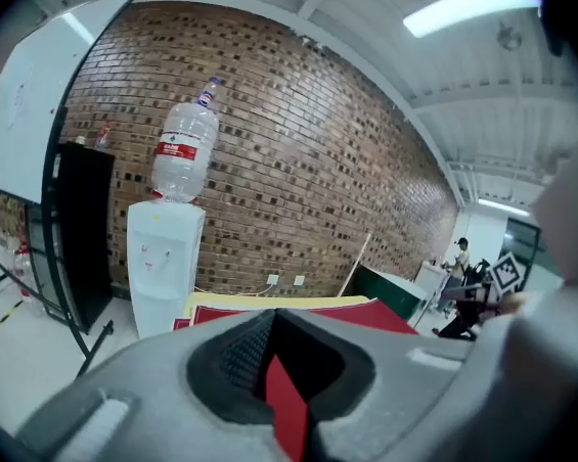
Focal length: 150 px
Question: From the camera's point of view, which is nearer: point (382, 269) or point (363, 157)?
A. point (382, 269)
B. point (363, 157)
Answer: B.

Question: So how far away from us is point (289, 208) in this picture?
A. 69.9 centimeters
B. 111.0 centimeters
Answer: B.

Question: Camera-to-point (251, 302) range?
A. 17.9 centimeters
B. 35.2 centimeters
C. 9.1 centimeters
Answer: B.

